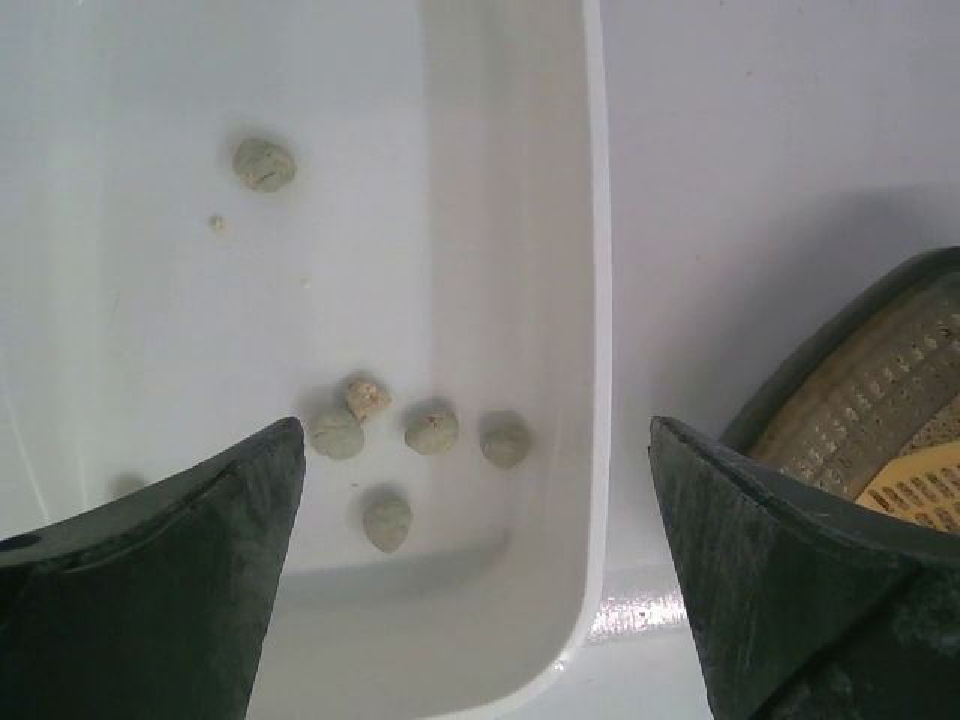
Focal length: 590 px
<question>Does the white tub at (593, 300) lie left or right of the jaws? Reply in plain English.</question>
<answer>To bring the tool in line with the white tub at (593, 300), nudge it right.</answer>
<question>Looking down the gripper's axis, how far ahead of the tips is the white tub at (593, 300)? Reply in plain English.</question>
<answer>In the pointing direction, the distance still to close between the jaws and the white tub at (593, 300) is 125 mm.</answer>
